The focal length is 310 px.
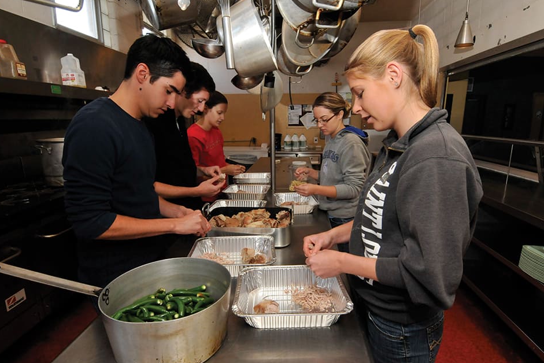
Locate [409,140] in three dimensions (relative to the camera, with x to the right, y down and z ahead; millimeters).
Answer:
(389, -116, 887)

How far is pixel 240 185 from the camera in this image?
282cm

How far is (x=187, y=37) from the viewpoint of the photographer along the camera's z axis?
2.05 m

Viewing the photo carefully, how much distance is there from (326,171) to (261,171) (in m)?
1.47

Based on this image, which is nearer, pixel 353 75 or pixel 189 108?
pixel 353 75

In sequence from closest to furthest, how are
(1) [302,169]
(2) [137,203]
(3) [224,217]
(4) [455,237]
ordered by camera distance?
1. (4) [455,237]
2. (2) [137,203]
3. (3) [224,217]
4. (1) [302,169]

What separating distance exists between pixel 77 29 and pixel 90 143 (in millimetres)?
3111

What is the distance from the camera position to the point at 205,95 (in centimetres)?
219

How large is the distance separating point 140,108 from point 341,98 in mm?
1437

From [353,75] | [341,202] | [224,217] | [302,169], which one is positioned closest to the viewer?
[353,75]

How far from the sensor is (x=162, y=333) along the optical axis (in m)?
0.73

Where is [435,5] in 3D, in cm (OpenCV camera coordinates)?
(242, -260, 462)

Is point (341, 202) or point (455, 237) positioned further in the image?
point (341, 202)

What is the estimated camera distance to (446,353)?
2.20 meters

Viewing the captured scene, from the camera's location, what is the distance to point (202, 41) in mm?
1716

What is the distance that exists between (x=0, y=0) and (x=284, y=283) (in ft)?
9.72

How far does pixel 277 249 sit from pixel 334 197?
63cm

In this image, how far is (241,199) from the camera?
98.9 inches

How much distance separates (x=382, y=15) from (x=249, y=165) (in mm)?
3547

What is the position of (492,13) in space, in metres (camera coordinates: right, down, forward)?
(2.30, -1.76, 3.27)

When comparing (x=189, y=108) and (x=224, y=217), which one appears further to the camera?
(x=189, y=108)

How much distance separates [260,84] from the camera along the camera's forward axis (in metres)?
2.63

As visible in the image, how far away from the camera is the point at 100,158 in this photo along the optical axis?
3.60ft
